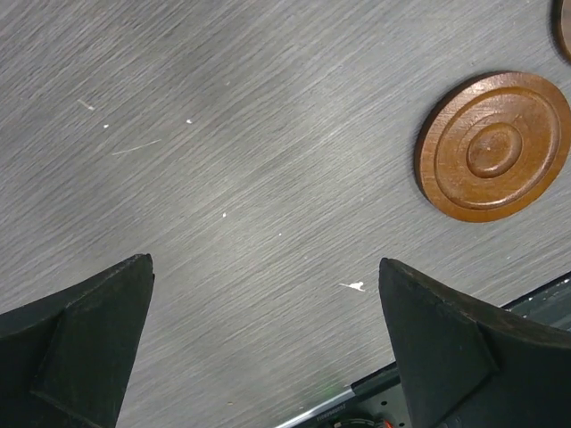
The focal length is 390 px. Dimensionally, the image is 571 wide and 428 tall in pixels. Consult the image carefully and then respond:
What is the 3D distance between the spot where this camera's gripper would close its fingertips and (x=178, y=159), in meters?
0.149

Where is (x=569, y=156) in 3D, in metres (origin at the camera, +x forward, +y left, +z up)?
(0.297, -0.215, 0.044)

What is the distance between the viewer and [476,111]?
266 millimetres

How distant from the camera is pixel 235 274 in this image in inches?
12.33

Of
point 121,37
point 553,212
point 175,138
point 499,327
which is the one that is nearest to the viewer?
point 499,327

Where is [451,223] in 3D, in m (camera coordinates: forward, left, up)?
(0.312, -0.132, -0.007)

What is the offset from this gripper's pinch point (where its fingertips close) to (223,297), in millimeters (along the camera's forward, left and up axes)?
(173, 44, -51)

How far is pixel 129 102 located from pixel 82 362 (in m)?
0.199

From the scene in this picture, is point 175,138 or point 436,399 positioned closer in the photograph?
point 436,399

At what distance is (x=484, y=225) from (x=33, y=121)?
13.49 inches

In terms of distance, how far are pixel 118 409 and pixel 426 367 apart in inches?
3.61

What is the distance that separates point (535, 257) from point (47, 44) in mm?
400

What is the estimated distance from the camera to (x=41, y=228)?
0.280 m

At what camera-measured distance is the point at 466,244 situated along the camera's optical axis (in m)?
0.322

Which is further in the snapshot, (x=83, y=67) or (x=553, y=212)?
(x=553, y=212)

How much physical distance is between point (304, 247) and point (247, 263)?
0.048 metres

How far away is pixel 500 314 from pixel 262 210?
0.214 meters

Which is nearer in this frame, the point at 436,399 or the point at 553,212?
the point at 436,399

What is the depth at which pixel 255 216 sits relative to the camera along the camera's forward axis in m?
0.293

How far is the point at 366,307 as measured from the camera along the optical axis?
1.116ft

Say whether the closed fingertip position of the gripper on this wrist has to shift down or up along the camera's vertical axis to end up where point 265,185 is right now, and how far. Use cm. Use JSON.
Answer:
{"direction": "up", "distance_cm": 4.0}

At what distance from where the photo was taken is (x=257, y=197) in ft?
0.942

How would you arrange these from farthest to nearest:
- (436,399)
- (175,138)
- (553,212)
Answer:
1. (553,212)
2. (175,138)
3. (436,399)

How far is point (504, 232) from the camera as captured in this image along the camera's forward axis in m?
0.320

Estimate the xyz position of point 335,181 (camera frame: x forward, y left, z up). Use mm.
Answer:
(288, -37, 24)

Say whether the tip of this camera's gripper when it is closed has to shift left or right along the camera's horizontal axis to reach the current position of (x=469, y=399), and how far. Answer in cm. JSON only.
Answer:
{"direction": "right", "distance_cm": 4.7}

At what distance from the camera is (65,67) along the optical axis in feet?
0.778
